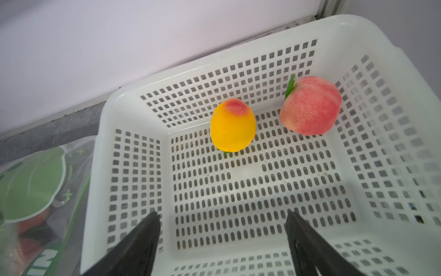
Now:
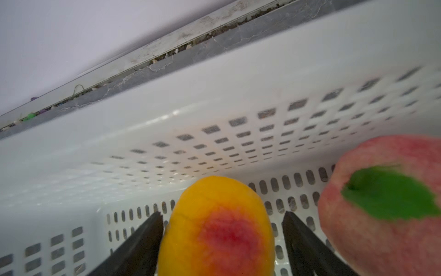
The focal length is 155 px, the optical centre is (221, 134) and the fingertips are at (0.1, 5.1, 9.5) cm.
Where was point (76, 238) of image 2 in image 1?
[157, 144]
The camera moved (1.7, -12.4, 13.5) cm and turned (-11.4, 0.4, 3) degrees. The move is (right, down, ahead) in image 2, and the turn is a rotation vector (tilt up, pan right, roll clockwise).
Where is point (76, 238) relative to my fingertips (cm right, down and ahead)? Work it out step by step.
Match in image 1: (157, 144)
Lens distortion: small
Without the rotation = (157, 144) rotated by (11.4, -0.4, -3) degrees = (155, 116)
Parallax in y = 116 - 238 = -122 px
Pixels from centre = 116 - 134 = -18 px
Depth = (focal length × move down - pixels from centre × move ahead) / parallax = (155 × (-12.4) - (-18) × 13.5) / (-122) = (-1922 - (-243)) / (-122) = -1679 / (-122) = 13.8 cm
Right of the camera ≈ -13.0 cm
Down from the camera ≈ 8.7 cm
Offset = (right, down, depth) - fingertips = (-13.0, 8.7, 13.8) - (0.1, 5.1, 9.5) = (-13.1, 3.6, 4.3) cm
Between the fingers? no
